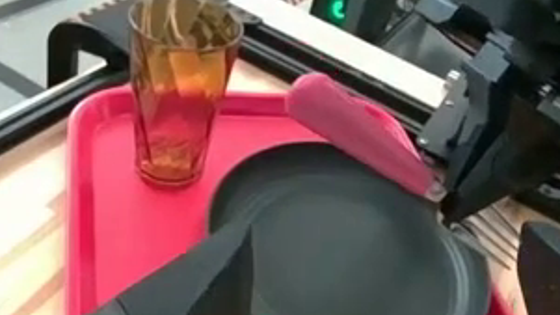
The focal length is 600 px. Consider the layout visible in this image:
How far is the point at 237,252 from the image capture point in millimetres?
93

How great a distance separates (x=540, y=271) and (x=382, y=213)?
49.8 cm

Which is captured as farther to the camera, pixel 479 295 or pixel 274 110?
pixel 274 110

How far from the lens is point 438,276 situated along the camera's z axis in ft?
1.743

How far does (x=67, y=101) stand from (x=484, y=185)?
1.500 feet

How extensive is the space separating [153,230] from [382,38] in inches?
86.70

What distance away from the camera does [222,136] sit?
64.7 cm

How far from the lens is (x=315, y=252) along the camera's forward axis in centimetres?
53.6

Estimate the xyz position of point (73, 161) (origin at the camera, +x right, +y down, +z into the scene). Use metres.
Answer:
(-0.178, 0.003, 0.546)

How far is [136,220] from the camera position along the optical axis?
0.536 m

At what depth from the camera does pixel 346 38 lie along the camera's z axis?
2.872 feet

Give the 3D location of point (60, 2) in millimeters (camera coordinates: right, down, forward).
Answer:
(-881, -627, 2521)

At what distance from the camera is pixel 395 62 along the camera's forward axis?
2.775ft

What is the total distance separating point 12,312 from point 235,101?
31.7 cm

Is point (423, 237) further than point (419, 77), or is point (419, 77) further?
point (419, 77)

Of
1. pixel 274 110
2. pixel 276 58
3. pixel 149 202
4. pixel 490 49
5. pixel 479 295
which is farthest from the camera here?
pixel 276 58

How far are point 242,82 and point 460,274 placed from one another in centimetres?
35.3

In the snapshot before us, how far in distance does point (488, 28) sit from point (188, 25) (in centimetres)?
28.7

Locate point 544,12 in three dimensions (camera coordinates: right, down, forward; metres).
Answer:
(0.105, -0.058, 0.229)

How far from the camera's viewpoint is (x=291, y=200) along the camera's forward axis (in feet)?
1.887

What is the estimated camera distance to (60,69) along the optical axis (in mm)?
694

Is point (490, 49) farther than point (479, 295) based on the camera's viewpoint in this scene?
No

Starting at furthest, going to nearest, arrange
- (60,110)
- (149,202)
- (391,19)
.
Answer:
(391,19) > (60,110) > (149,202)
